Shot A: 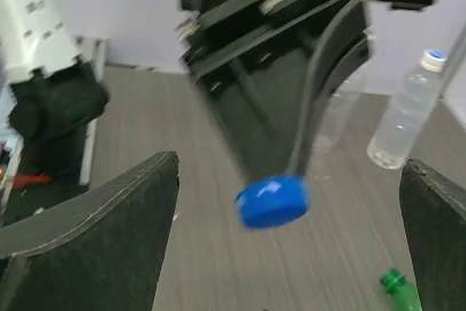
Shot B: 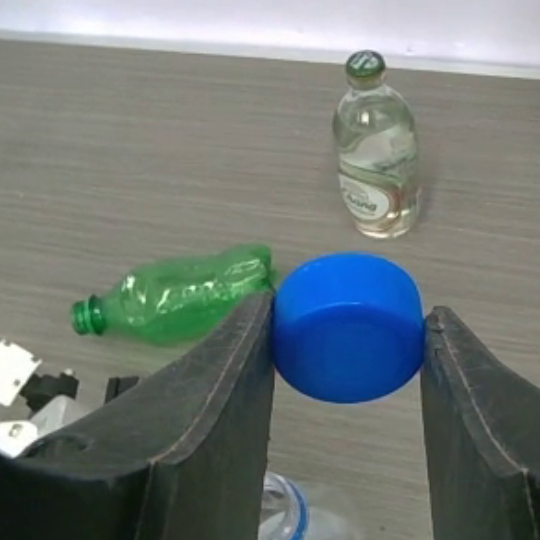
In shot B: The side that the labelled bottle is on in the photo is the right.
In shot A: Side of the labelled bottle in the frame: right.
